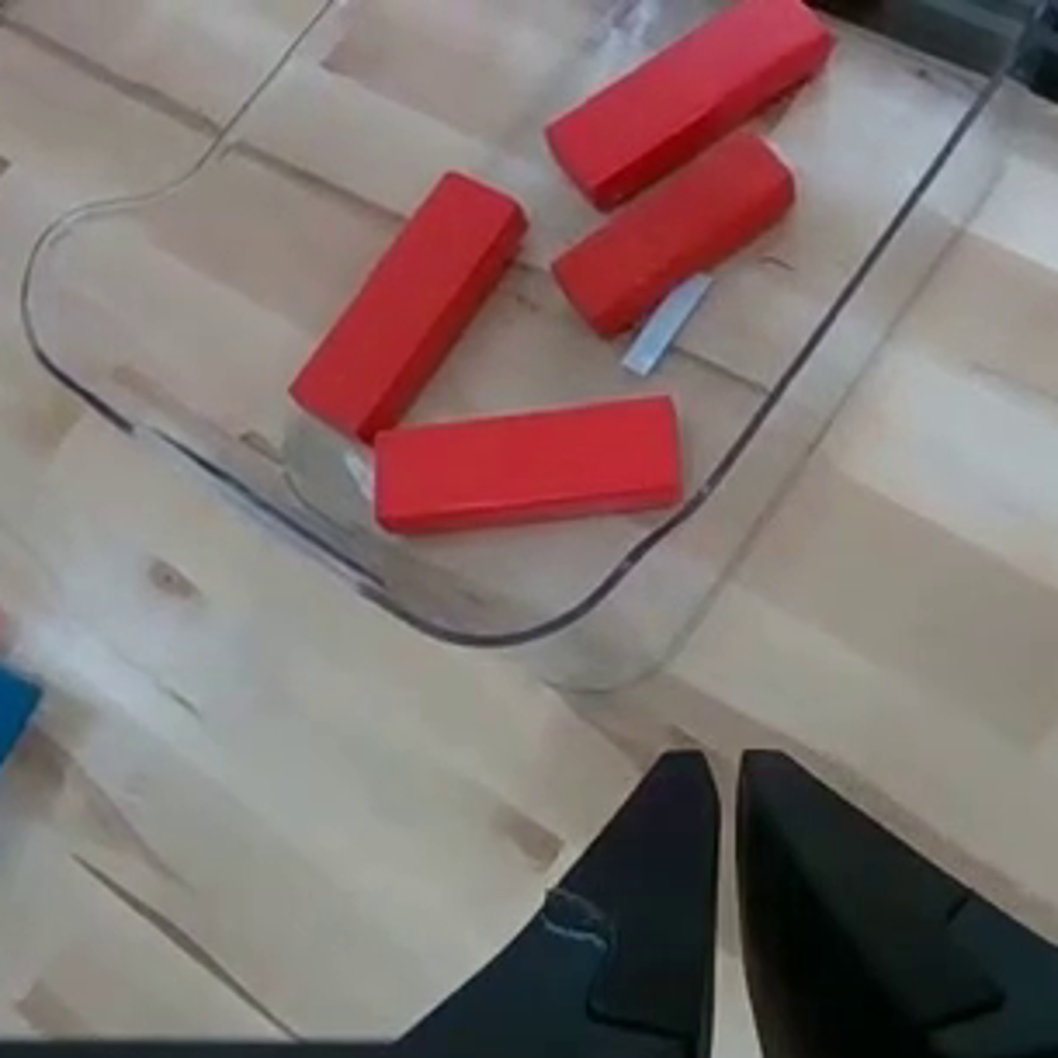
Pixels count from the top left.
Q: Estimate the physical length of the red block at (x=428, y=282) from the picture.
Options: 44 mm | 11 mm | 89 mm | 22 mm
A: 89 mm
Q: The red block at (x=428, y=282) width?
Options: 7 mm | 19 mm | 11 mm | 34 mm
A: 34 mm
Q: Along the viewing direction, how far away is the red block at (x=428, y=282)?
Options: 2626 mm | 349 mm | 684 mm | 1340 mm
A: 349 mm
